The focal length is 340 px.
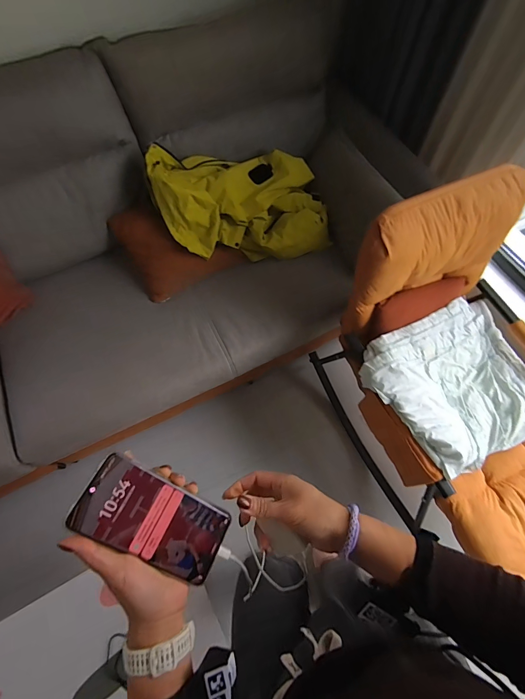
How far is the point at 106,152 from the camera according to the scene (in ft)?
3.766

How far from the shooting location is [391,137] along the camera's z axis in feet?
3.934

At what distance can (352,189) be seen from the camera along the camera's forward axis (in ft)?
3.963

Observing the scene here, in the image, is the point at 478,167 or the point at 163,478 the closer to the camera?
the point at 163,478

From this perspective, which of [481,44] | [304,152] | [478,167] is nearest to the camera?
[481,44]

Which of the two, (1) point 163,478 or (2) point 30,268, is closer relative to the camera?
(1) point 163,478

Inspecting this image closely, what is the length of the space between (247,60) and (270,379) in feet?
3.846

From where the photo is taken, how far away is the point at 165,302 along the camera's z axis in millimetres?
1237

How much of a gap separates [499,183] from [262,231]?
2.313 feet

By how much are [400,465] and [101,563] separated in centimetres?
93.6

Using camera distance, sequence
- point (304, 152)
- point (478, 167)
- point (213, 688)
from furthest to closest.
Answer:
point (304, 152) → point (478, 167) → point (213, 688)

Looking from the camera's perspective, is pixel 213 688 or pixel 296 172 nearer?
pixel 213 688

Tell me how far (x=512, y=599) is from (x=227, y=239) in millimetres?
1172

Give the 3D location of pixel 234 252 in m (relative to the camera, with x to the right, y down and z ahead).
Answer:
(-0.104, -0.363, 1.258)

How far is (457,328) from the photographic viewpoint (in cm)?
107.4

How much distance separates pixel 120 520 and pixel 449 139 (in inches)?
58.97

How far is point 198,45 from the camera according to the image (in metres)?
1.061

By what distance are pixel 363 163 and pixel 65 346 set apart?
123.7 centimetres

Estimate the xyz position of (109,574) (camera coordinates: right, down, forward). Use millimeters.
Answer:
(-140, 207, 307)

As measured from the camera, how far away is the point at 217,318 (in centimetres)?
119.2

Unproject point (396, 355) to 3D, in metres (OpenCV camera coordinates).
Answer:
(0.393, 0.017, 0.983)

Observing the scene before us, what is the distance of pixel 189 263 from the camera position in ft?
3.981

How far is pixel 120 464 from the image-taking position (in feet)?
1.149
